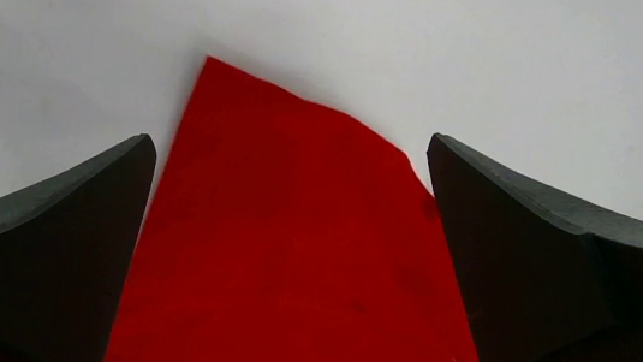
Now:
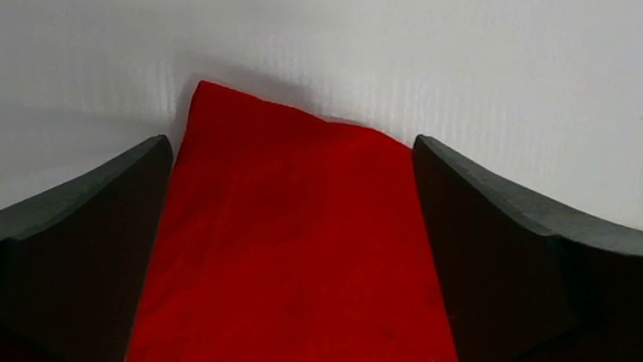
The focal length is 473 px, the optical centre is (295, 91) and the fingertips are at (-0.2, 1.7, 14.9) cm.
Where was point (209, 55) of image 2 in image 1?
[217, 40]
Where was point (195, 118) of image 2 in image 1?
[200, 85]
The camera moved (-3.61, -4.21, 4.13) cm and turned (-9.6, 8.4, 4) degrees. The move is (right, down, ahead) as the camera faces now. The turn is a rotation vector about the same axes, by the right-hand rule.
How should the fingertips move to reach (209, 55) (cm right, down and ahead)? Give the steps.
Match in image 1: (217, 40)
Lens distortion: small
With the camera's turn undone = (217, 40) rotated by (9.6, -8.4, -4) degrees = (133, -37)
Shift in y = -37 - 55 = -92 px
Pixels from centre = -37 - 91 = -128 px
Depth = (focal length * move down - pixels from centre * move ahead) / shift = (473 * (-4.21) - (-128) * 4.13) / (-92) = (-1991.33 - (-528.64)) / (-92) = -1462.69 / (-92) = 15.9 cm
Right of the camera = (x - centre x) * depth / focal length = (209 - 295) * 15.9 / 473 = -2.9 cm
Down from the camera = (y - centre y) * depth / focal length = (55 - 91) * 15.9 / 473 = -1.2 cm
Offset = (right, down, depth) - fingertips = (-2.9, -1.2, 15.9) - (-0.2, 1.7, 14.9) = (-2.7, -2.9, 1.0) cm
Between the fingers? no
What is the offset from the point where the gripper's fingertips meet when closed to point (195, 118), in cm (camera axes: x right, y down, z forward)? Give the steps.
Match in image 1: (200, 85)
Lens distortion: small
With the camera's turn undone = (200, 85) rotated by (9.6, -8.4, -4) degrees = (120, 12)
Shift in y = 12 - 118 = -106 px
Pixels from centre = 12 - 91 = -79 px
Depth = (focal length * move down - pixels from centre * move ahead) / shift = (473 * (-4.21) - (-79) * 4.13) / (-106) = (-1991.33 - (-326.27)) / (-106) = -1665.06 / (-106) = 15.7 cm
Right of the camera = (x - centre x) * depth / focal length = (195 - 295) * 15.7 / 473 = -3.3 cm
Down from the camera = (y - centre y) * depth / focal length = (118 - 91) * 15.7 / 473 = 0.9 cm
Offset = (right, down, depth) - fingertips = (-3.3, 0.9, 15.7) - (-0.2, 1.7, 14.9) = (-3.1, -0.8, 0.8) cm
Between the fingers? maybe
